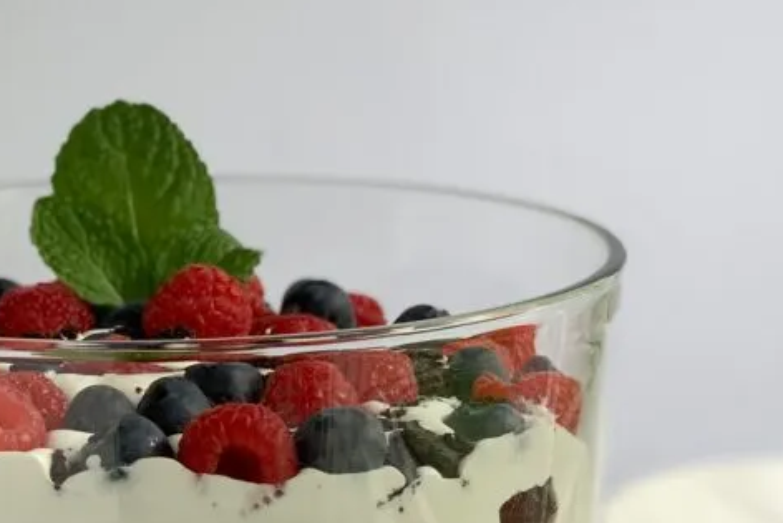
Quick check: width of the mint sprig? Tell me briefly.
In reality, the mint sprig is 5.9 cm wide.

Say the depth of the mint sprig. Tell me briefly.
From where the picture was taken, the mint sprig is about 78.9 cm away.

